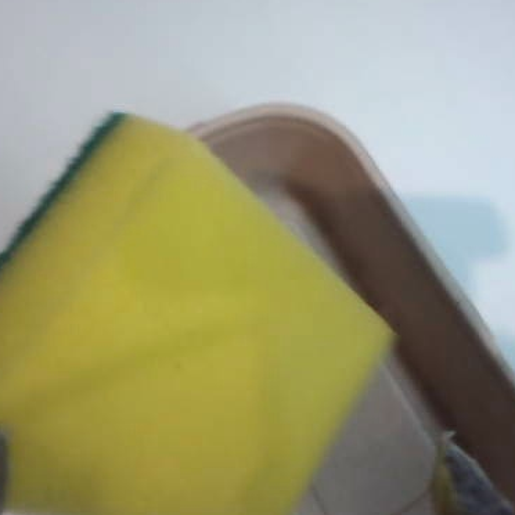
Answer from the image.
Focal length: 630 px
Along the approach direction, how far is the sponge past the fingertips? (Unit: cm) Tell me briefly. About 3.0 cm along the axis.
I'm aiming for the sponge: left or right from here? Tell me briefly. Left, judging by the image.
